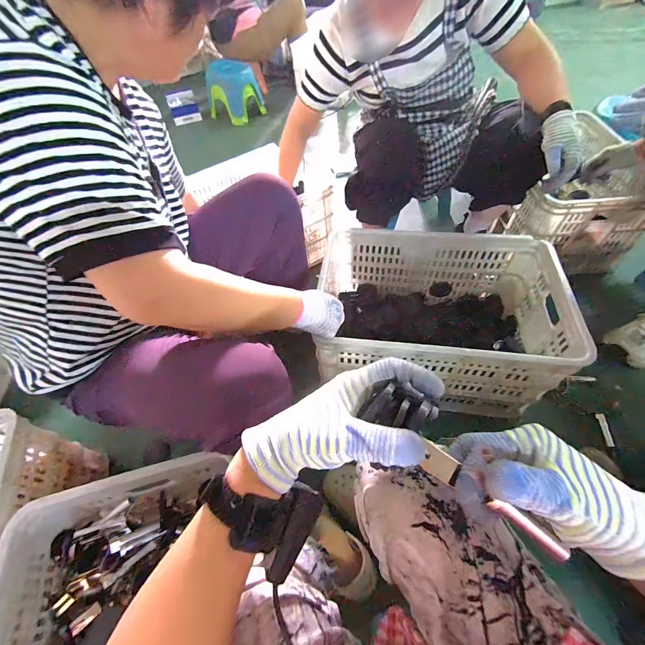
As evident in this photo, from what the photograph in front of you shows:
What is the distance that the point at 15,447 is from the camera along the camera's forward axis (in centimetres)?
56.1

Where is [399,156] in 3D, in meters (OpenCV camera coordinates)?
(0.231, -0.497, 0.937)

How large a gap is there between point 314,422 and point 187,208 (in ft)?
2.716

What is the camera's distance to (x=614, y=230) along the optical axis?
1029 mm

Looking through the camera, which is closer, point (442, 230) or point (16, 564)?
point (16, 564)

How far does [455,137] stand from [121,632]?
111.5 centimetres

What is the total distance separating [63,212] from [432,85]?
2.907 ft

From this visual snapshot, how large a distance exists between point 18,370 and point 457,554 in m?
0.675

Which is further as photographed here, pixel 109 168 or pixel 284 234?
pixel 284 234

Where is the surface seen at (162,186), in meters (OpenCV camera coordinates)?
(-0.285, -0.244, 0.560)

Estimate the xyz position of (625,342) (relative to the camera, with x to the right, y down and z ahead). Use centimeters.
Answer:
(88.8, 5.8, 91.9)

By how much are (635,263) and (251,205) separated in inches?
54.26

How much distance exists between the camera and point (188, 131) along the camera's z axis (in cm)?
224.2

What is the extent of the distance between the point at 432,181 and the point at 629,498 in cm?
94.0

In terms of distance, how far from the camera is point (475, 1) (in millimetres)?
712

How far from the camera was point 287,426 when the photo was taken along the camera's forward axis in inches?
9.52

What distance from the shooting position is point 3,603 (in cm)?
44.1

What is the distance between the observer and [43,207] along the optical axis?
0.336 m

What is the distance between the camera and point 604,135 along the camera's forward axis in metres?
1.095

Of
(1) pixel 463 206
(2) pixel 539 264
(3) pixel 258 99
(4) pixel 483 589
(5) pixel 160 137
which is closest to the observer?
(4) pixel 483 589

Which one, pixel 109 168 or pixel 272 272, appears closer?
pixel 109 168

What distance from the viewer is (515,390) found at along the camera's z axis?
69.1cm

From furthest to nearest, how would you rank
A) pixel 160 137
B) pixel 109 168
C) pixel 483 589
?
pixel 160 137
pixel 109 168
pixel 483 589
